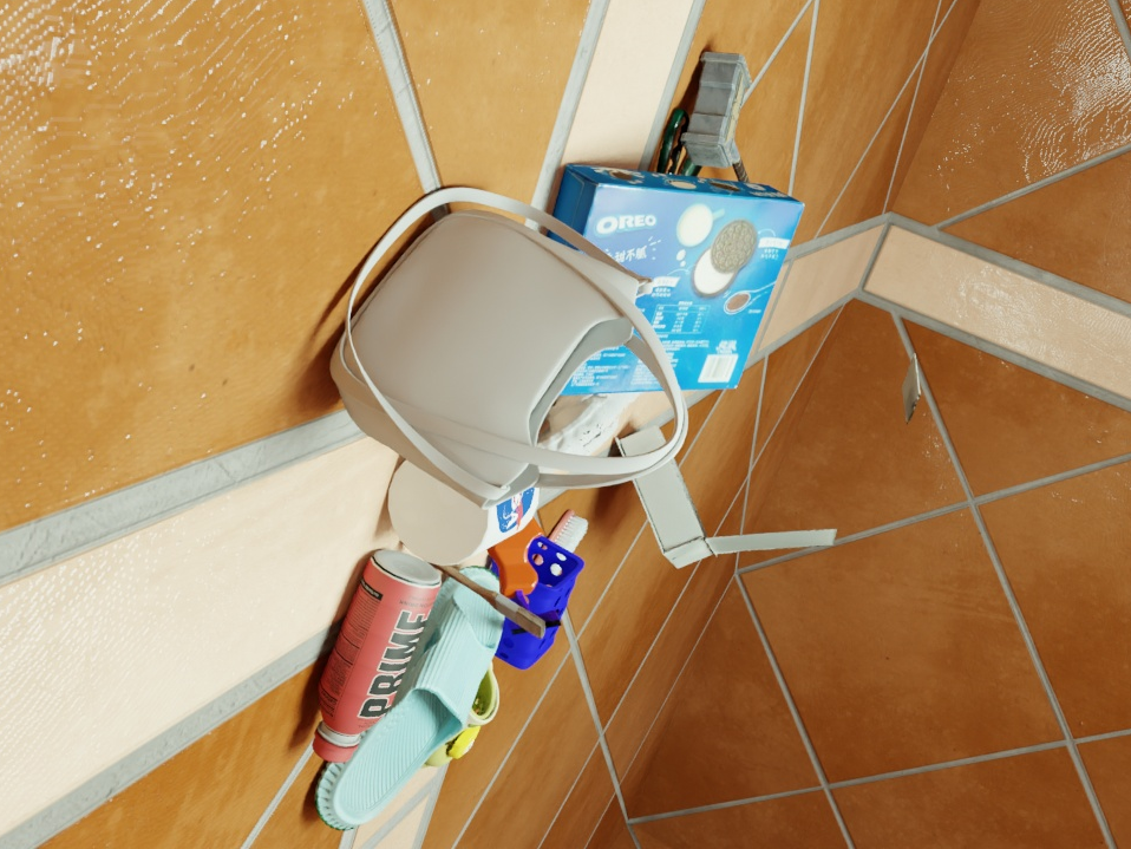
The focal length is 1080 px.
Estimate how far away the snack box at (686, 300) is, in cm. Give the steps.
Edges: (552, 214), (802, 214)
Real size across the line of sight ≈ 22.4 cm
Apparent size = 802 - 552 = 250 px
Depth = focal length * real size / apparent size = 1080 * 22.4 / 250 = 96.8 cm
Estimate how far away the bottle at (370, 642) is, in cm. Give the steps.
Edges: (411, 555), (329, 762)
Real size across the line of sight ≈ 18.2 cm
Apparent size = sqrt((411 - 329)^2 + (762 - 555)^2) = 223 px
Depth = focal length * real size / apparent size = 1080 * 18.2 / 223 = 88.1 cm
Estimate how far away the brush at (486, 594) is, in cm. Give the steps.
Edges: (433, 564), (544, 633)
Real size across the line of sight ≈ 11.0 cm
Apparent size = sqrt((544 - 433)^2 + (633 - 564)^2) = 131 px
Depth = focal length * real size / apparent size = 1080 * 11.0 / 131 = 90.7 cm
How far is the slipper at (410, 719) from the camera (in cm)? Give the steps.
Edges: (487, 602), (340, 829)
Real size across the line of sight ≈ 25.6 cm
Apparent size = sqrt((487 - 340)^2 + (829 - 602)^2) = 270 px
Depth = focal length * real size / apparent size = 1080 * 25.6 / 270 = 102.4 cm
